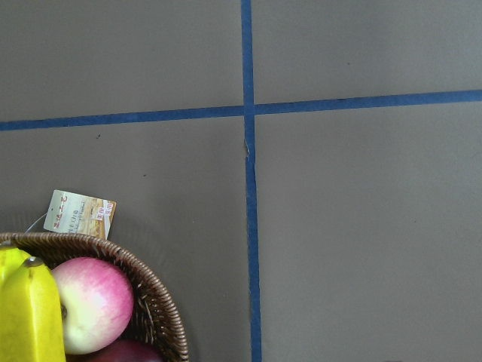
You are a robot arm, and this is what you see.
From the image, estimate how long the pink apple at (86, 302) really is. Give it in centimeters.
7.8 centimeters
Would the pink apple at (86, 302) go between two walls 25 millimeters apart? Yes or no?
no
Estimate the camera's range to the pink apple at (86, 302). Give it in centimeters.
28.2 centimeters
